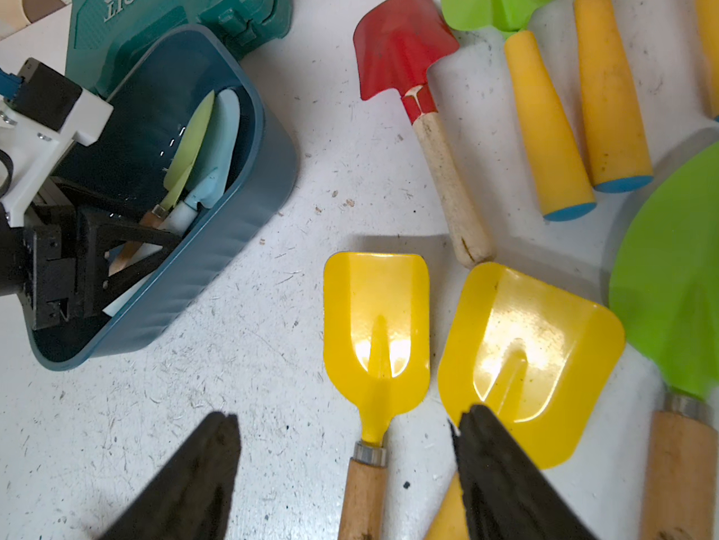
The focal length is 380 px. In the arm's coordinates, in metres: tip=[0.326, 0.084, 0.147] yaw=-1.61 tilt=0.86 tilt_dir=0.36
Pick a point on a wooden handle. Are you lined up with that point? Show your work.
Wooden handle: pixel (684, 444)
Spot straight below the gripper: (437, 389)
Gap right in the image ~ 0.101 m
Gap up in the image ~ -0.016 m
Image right, in the arm's axes = (cos(yaw), sin(yaw)) = (cos(-1.61), sin(-1.61)) = (-0.039, -0.999)
Image up, in the arm's axes = (-sin(yaw), cos(yaw)) = (0.999, -0.039)
Move = gap right * image right + gap up * image up = 0.101 * (-0.039, -0.999) + (-0.016) * (0.999, -0.039) = (-0.020, -0.100) m
New position = tip + move = (0.326, 0.084) + (-0.020, -0.100) = (0.306, -0.016) m
Distance to move = sqrt((-0.020)**2 + (-0.100)**2) = 0.102 m
Lined up (within 0.02 m)? 0.102 >= 0.02, so no
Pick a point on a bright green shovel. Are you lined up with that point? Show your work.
Bright green shovel: pixel (714, 297)
Spot straight below the gripper: (437, 389)
Gap right in the image ~ 0.127 m
Gap up in the image ~ 0.040 m
Image right, in the arm's axes = (cos(yaw), sin(yaw)) = (cos(-1.61), sin(-1.61)) = (-0.039, -0.999)
Image up, in the arm's axes = (-sin(yaw), cos(yaw)) = (0.999, -0.039)
Move = gap right * image right + gap up * image up = 0.127 * (-0.039, -0.999) + 0.040 * (0.999, -0.039) = (0.035, -0.128) m
New position = tip + move = (0.326, 0.084) + (0.035, -0.128) = (0.361, -0.044) m
Distance to move = sqrt(0.035**2 + (-0.128)**2) = 0.133 m
Lined up (within 0.02 m)? 0.133 >= 0.02, so no
